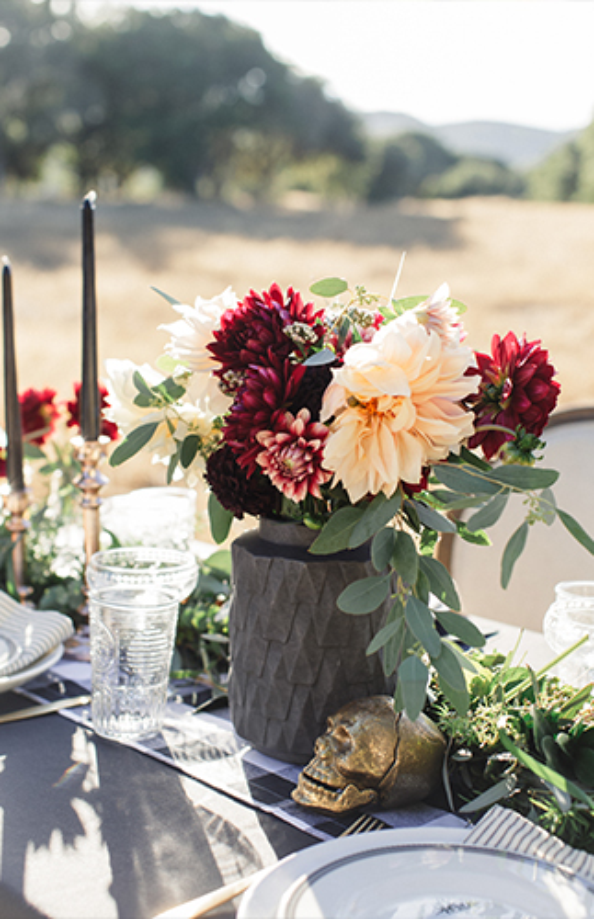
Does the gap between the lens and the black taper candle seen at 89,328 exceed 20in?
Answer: Yep.
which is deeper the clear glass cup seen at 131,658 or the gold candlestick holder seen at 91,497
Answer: The gold candlestick holder.
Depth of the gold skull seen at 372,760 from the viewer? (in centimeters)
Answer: 94.1cm.
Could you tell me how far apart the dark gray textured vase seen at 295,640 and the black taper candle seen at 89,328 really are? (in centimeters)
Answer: 38.8cm.
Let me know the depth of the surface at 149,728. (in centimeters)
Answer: 106.1cm.
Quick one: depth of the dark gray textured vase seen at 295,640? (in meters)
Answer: 1.000m.
